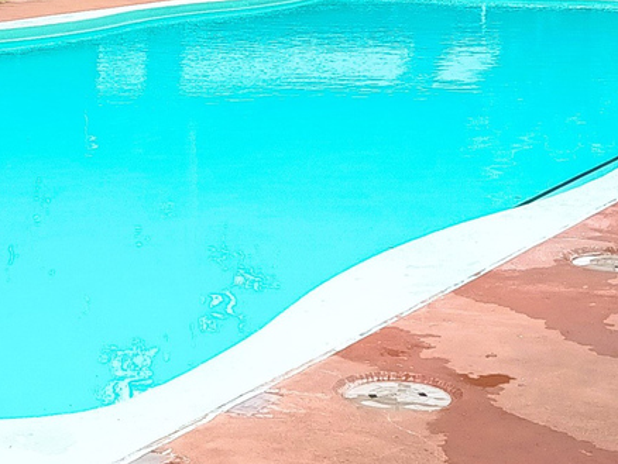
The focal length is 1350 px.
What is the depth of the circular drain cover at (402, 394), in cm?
337.5
